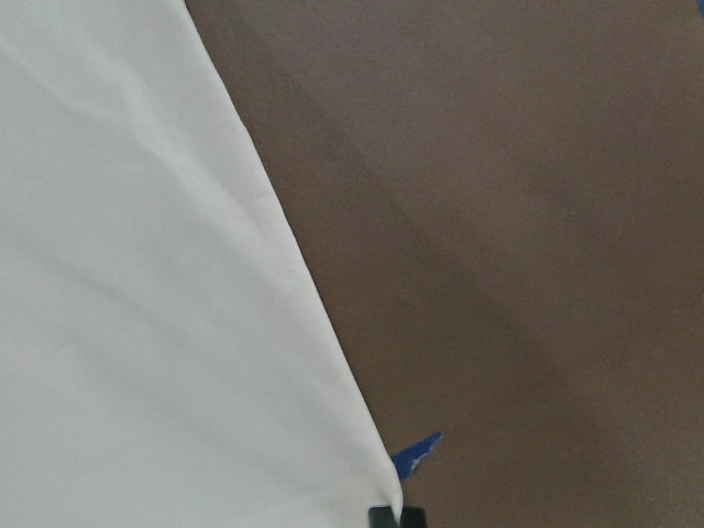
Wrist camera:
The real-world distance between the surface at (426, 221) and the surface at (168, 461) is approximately 6.1 in.
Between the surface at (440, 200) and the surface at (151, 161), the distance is 5.3 in.
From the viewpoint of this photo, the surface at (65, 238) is 9.5 in away.
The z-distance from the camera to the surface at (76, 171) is 9.6 in.
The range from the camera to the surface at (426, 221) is 8.4 in.
